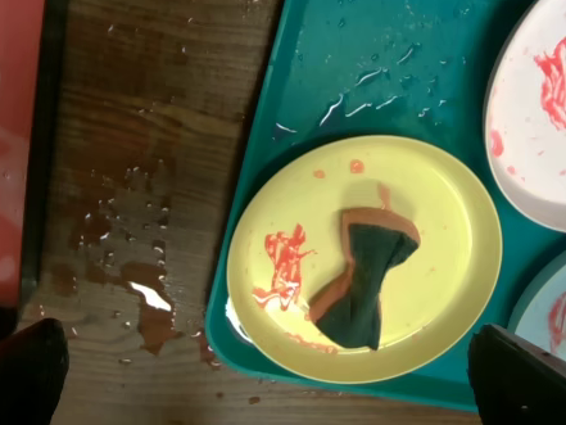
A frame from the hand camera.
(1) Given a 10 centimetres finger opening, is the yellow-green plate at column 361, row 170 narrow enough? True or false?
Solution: False.
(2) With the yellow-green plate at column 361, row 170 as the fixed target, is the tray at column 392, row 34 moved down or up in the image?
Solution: down
